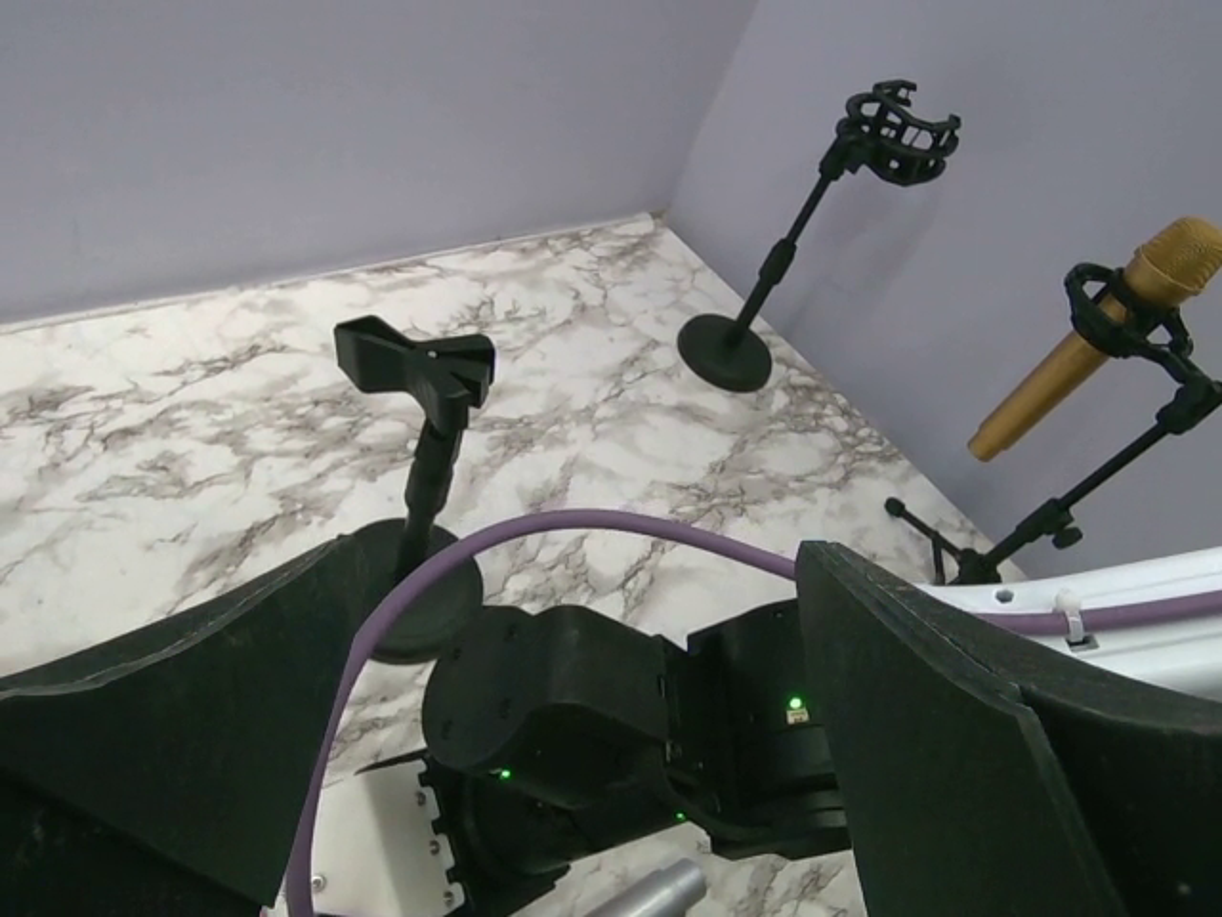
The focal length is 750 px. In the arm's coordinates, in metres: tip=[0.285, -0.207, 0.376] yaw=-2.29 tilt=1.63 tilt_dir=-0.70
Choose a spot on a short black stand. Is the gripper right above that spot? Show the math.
Short black stand: pixel (443, 373)
Where the gripper would land: (428, 864)
Gap right in the image ≈ -0.037 m
Gap up in the image ≈ 0.188 m
Image right, in the arm's axes = (cos(yaw), sin(yaw)) = (cos(-2.29), sin(-2.29)) = (-0.659, -0.752)
Image up, in the arm's axes = (-sin(yaw), cos(yaw)) = (0.752, -0.659)
Move = gap right × image right + gap up × image up = -0.037 × (-0.659, -0.752) + 0.188 × (0.752, -0.659) = (0.166, -0.096) m
Target = tip + move = (0.285, -0.207) + (0.166, -0.096) = (0.451, -0.303) m
Distance to move = √(0.166² + (-0.096)²) = 0.192 m
Lined up (within 0.02 m)? 0.192 ≥ 0.02, so no
